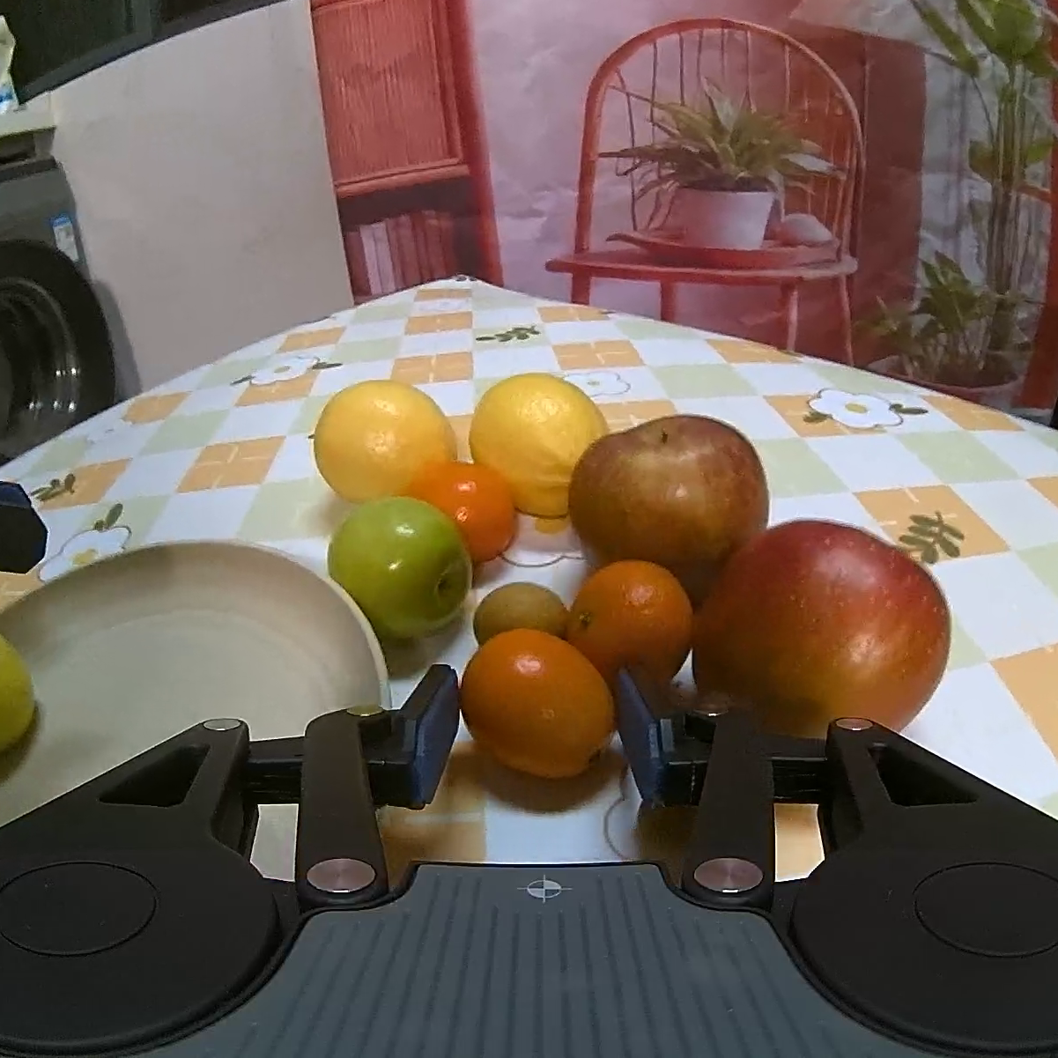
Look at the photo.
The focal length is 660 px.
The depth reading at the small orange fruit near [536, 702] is 132 millimetres.
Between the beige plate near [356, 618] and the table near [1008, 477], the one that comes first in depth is the beige plate.
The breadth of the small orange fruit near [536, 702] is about 35 millimetres.
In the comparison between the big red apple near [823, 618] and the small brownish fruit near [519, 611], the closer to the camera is the big red apple.
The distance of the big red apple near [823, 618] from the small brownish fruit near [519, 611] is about 88 millimetres.
